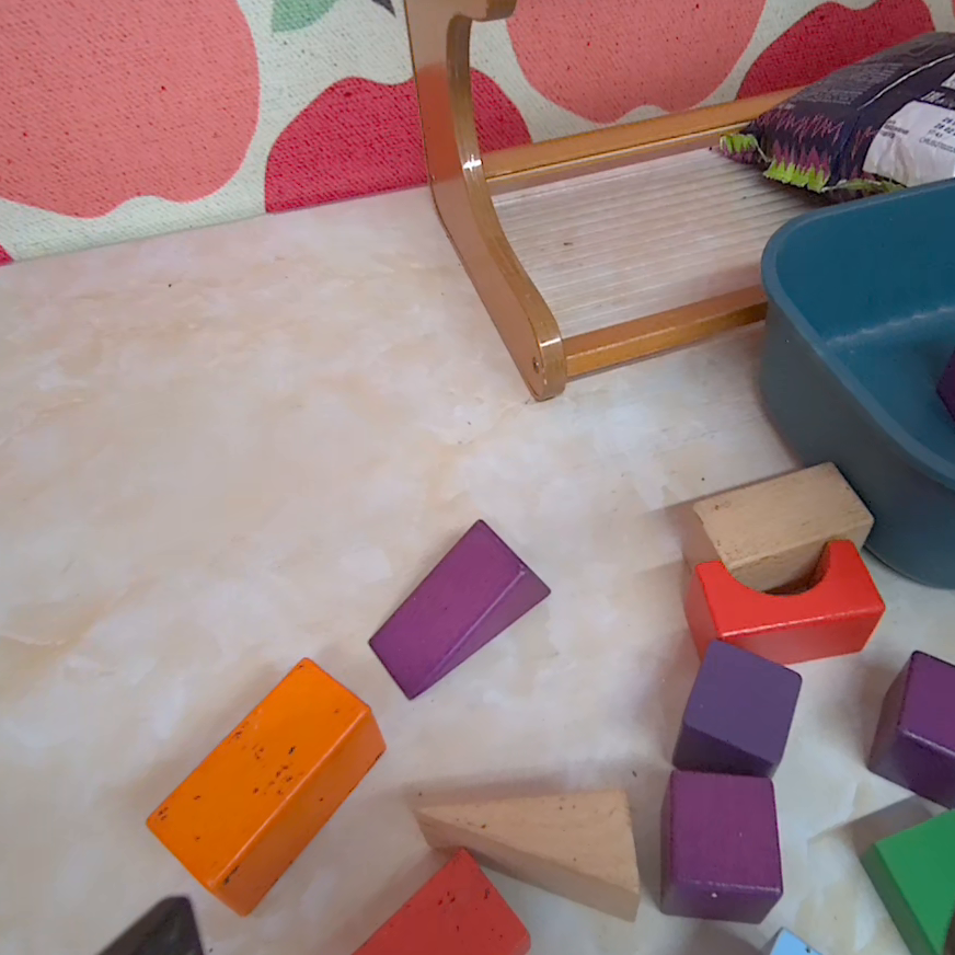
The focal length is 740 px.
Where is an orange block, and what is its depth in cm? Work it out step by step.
Pixel: (238, 821)
Opposite edges: (225, 740), (321, 828)
Apparent size = sqrt((321 - 225)^2 + (828 - 740)^2) = 130 px
Actual size: about 3.7 cm
Depth = focal length * actual size / apparent size = 740 * 3.7 / 130 = 21.1 cm
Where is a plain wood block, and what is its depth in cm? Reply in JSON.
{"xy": [559, 840], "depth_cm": 19.8}
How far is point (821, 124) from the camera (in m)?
0.402
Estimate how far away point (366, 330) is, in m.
0.378
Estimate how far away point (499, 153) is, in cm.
44.4
